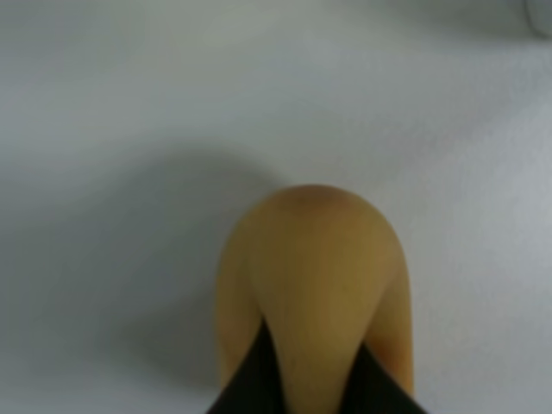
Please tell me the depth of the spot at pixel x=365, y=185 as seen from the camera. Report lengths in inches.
5.2
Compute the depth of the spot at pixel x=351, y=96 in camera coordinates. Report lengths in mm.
129
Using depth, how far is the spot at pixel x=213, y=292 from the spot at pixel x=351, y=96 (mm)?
60
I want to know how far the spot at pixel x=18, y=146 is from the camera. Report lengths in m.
0.122
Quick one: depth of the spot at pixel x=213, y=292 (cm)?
13.3
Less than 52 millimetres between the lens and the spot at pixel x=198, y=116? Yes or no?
No.
